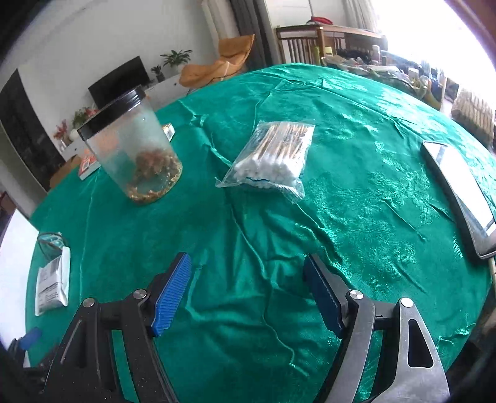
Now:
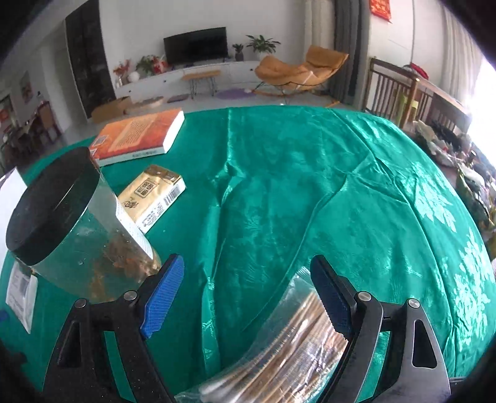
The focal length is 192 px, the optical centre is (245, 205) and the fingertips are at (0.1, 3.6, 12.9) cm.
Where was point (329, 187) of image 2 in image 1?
[260, 98]
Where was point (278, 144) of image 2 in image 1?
[220, 98]
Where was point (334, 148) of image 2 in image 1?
[258, 86]
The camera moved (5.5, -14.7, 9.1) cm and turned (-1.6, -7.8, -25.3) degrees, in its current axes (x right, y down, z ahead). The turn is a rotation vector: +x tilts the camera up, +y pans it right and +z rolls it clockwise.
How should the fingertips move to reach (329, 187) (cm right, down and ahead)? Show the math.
Same point in image 1: (260, 98)
Lens distortion: too large to triangulate
Estimated depth: about 21.3 cm
Right of the camera: about 10.1 cm
Down from the camera: about -2.2 cm
Offset = (right, down, depth) - fingertips = (10.1, -2.2, 21.3) - (0.1, 3.6, 12.9) = (10.0, -5.8, 8.4) cm
Between the fingers? no
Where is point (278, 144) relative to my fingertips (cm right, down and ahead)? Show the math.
Same point in image 1: (220, 98)
Lens distortion: too large to triangulate
Estimated depth: about 28.0 cm
Right of the camera: about 5.0 cm
Down from the camera: about -9.3 cm
Offset = (right, down, depth) - fingertips = (5.0, -9.3, 28.0) - (0.1, 3.6, 12.9) = (4.9, -12.9, 15.1) cm
Between the fingers? no
